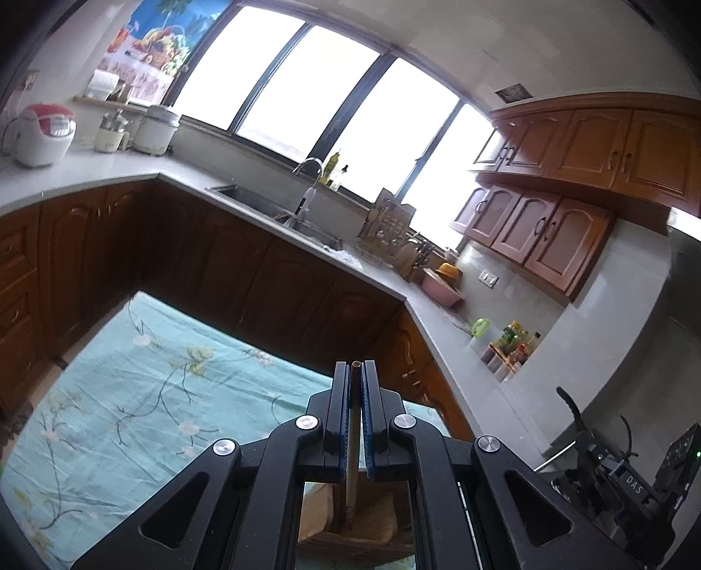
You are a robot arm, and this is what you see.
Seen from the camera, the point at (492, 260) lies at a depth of 165 centimetres.
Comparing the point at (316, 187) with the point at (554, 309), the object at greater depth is the point at (316, 187).
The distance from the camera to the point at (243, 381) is 42 centimetres.
